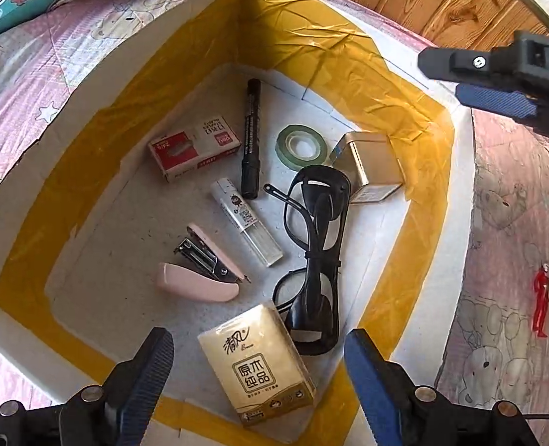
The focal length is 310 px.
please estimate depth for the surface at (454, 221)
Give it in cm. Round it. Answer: 16
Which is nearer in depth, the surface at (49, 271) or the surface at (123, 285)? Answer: surface at (49, 271)
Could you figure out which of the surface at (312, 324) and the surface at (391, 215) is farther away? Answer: surface at (391, 215)
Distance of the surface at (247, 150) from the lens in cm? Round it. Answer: 26
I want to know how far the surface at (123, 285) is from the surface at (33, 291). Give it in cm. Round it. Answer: 7
